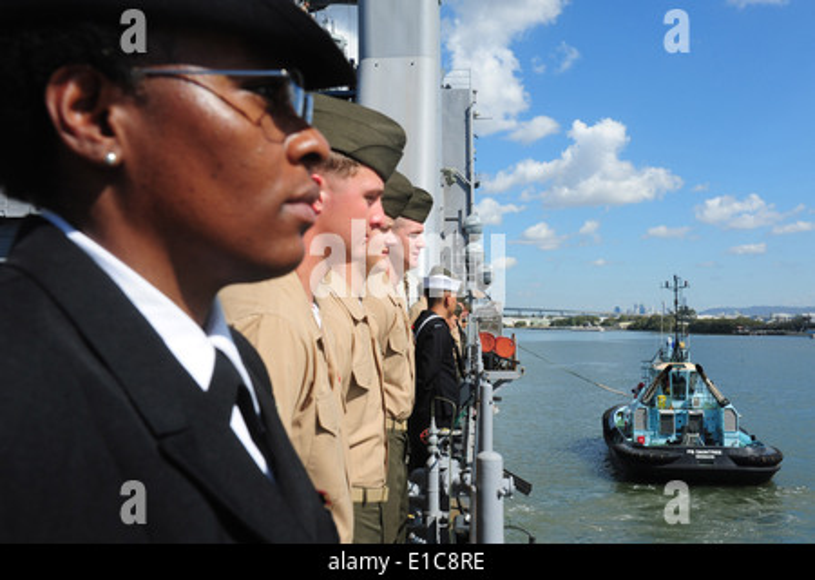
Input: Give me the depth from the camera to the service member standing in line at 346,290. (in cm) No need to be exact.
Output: Roughly 216 centimetres
